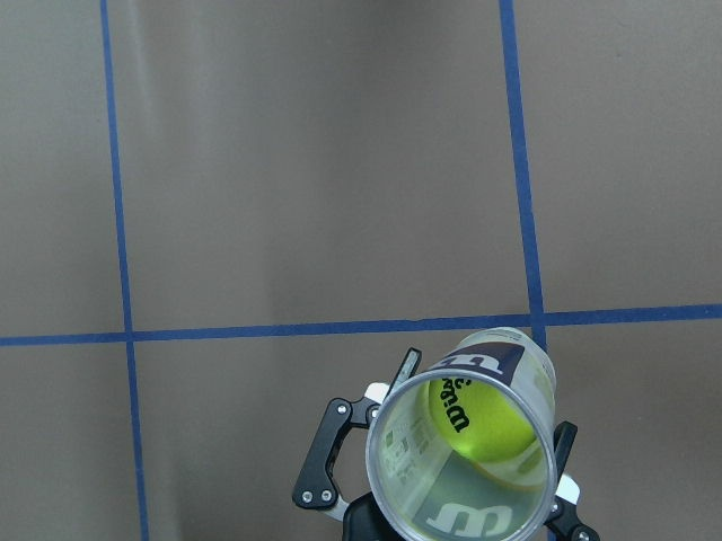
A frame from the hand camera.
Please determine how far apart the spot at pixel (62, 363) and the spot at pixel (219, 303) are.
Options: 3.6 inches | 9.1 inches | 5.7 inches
9.1 inches
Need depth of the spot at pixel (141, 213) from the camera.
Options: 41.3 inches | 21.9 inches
21.9 inches
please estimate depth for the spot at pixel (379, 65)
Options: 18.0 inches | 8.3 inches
18.0 inches
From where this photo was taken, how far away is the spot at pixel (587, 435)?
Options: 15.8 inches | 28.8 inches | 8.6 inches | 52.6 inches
15.8 inches
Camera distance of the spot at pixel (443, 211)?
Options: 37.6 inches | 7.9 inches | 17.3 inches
17.3 inches
